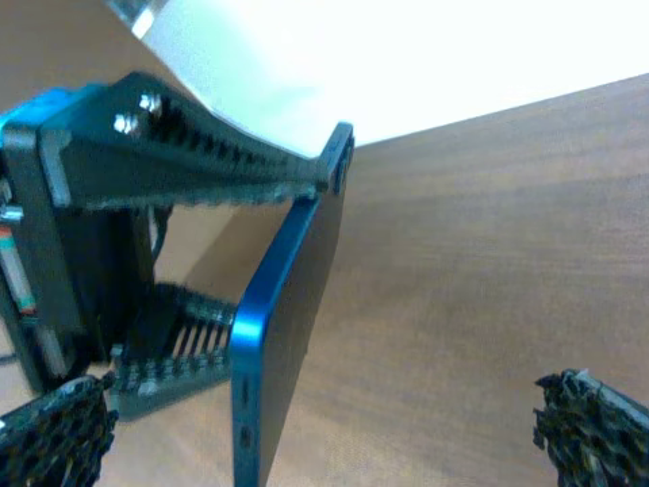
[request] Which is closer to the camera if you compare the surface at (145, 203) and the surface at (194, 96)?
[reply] When the surface at (145, 203) and the surface at (194, 96) are compared by distance to the camera, the closer is the surface at (145, 203).
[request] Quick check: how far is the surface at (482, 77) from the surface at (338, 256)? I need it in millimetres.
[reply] Going straight from the surface at (482, 77) to the surface at (338, 256) covers 281 millimeters.
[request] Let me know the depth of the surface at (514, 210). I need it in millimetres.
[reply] From the look of it, the surface at (514, 210) is 422 millimeters from the camera.
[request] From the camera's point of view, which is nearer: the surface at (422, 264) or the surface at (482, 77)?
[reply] In this photo, of the surface at (422, 264) and the surface at (482, 77), the one closer to the camera is the surface at (422, 264).
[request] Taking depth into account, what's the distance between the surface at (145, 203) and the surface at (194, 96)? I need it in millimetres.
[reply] Taking depth into account, the surface at (145, 203) and the surface at (194, 96) are 855 millimeters apart.
